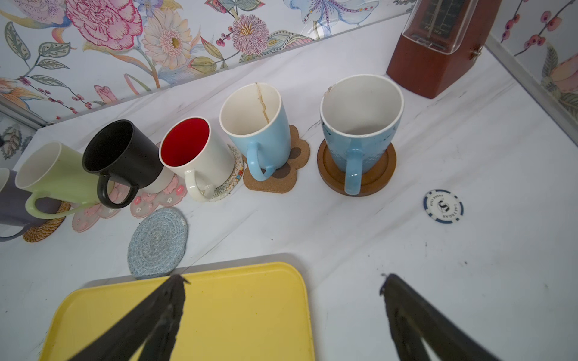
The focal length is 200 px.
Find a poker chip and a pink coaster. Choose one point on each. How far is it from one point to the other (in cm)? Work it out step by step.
Poker chip: at (442, 203), depth ≈ 24.8 cm
Pink coaster: at (145, 203), depth ≈ 37.2 cm
Difference in the image plane ≈ 44.9 cm
Depth difference = 37.2 - 24.8 = 12.4 cm
Distance = √(difference in the image plane² + depth difference²) = √(44.9² + 12.4²) = 46.6 cm
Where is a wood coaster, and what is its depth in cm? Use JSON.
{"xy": [376, 178], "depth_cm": 27.5}
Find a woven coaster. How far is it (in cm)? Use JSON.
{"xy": [41, 235], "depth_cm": 39.8}
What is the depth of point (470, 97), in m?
0.302
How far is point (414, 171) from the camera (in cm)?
27.5
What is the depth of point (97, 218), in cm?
38.4
